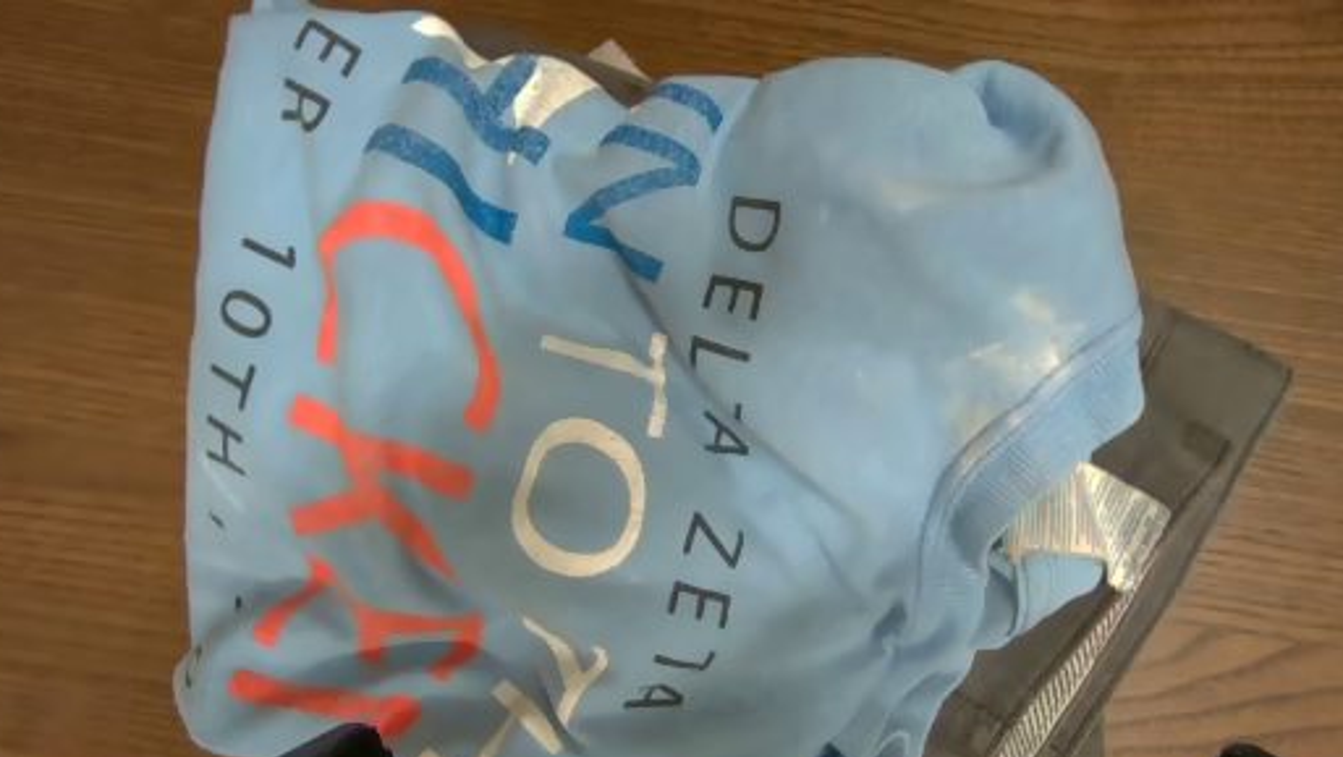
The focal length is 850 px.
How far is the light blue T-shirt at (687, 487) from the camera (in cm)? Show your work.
Actual size ≈ 20.2 cm
Opposite edges: (190, 445), (1014, 515)
Apparent size = √((1014 - 190)² + (515 - 445)²) = 827 px
Depth = focal length × actual size / apparent size = 850 × 20.2 / 827 = 20.8 cm
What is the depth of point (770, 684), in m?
0.21
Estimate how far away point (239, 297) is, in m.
0.20
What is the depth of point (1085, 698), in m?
0.24
